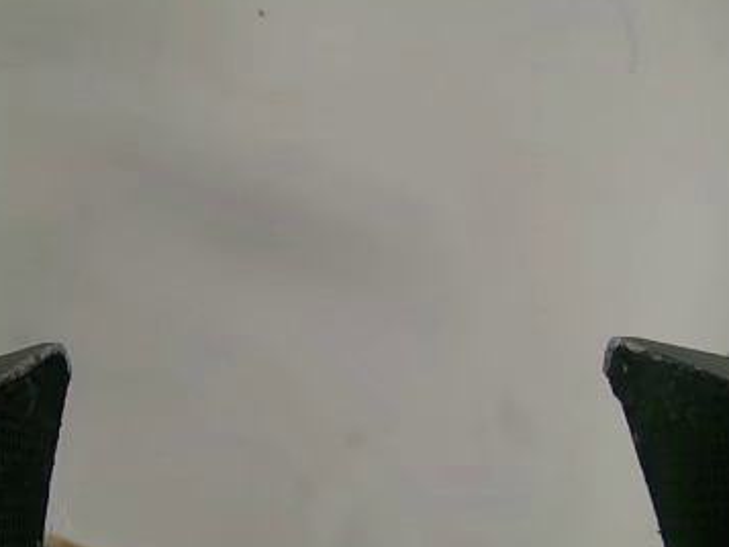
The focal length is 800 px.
The camera is separated from the point at (x=205, y=494) by 0.168 m.
The camera is separated from the point at (x=293, y=227) by 0.196 m.
The camera is separated from the point at (x=352, y=390) by 0.184 m.
The camera is separated from the point at (x=403, y=460) by 0.180 m.
The camera is separated from the point at (x=417, y=213) by 0.205 m.
The camera is separated from the point at (x=346, y=384) by 0.184 m.
